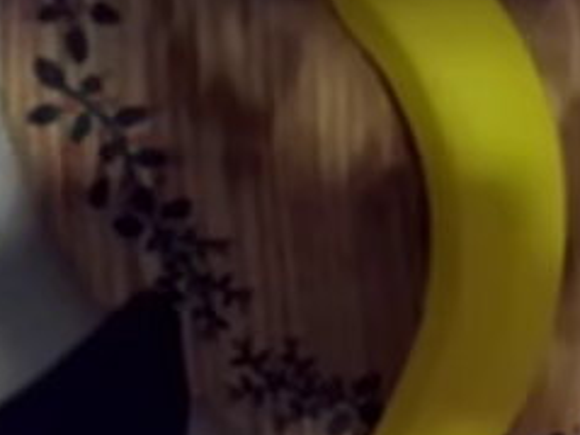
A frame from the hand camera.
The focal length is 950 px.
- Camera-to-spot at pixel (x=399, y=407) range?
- Approximately 20.9 centimetres
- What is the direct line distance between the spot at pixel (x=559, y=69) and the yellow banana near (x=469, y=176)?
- Approximately 5.6 centimetres
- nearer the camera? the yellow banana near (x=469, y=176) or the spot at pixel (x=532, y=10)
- The yellow banana near (x=469, y=176)
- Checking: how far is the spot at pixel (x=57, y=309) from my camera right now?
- Approximately 22.8 centimetres
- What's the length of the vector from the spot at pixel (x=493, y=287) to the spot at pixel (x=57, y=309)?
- Approximately 10.6 centimetres
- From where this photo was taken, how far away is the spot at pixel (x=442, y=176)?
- Approximately 20.4 centimetres
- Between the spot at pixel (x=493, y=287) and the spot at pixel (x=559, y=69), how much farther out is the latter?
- Approximately 3.6 centimetres
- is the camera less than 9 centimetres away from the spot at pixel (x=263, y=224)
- Nope
